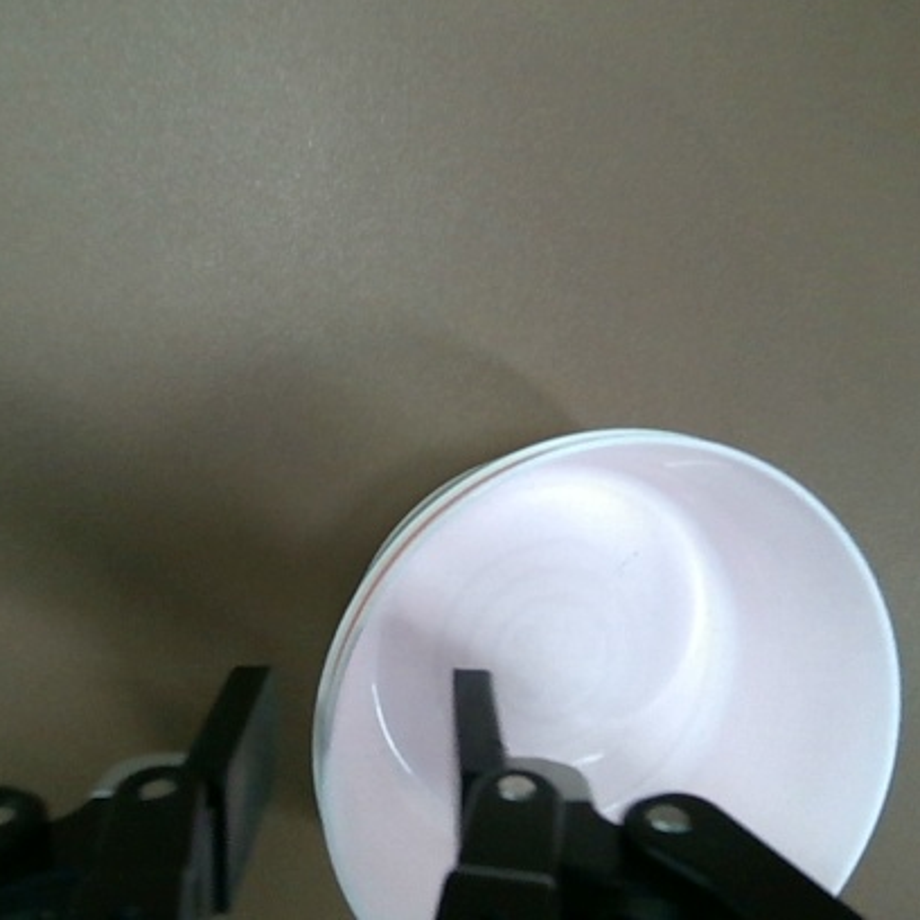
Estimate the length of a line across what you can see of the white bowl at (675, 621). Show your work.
Real span ≈ 12.1 cm
Edges: (320, 687), (894, 650)
Span in pixels = sqrt((894 - 320)^2 + (687 - 650)^2) = 575 px
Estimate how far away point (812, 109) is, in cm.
21.7
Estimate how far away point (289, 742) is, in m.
0.211
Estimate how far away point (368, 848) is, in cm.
19.0
